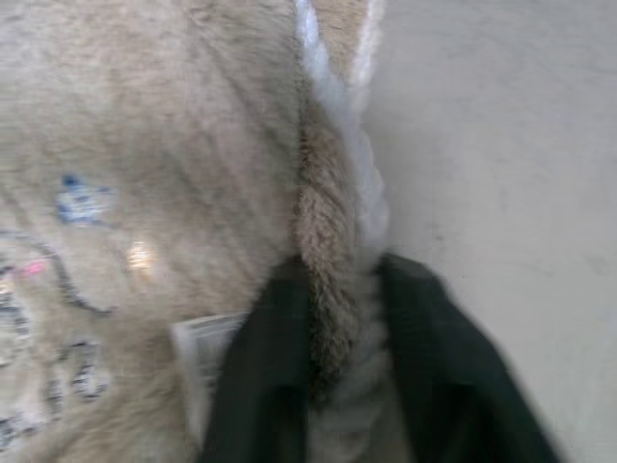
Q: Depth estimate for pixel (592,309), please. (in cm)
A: about 10.2 cm
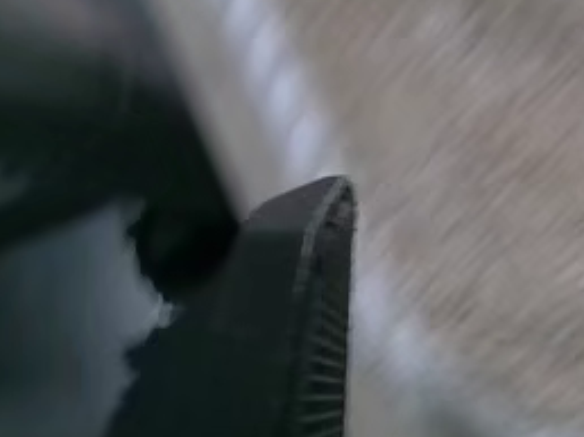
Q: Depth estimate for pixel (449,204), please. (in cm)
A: about 13.9 cm
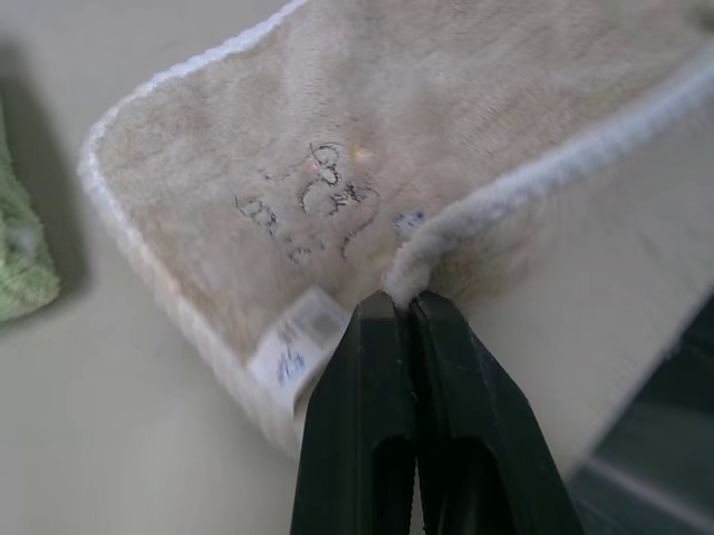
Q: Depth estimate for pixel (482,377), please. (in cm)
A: about 6.6 cm
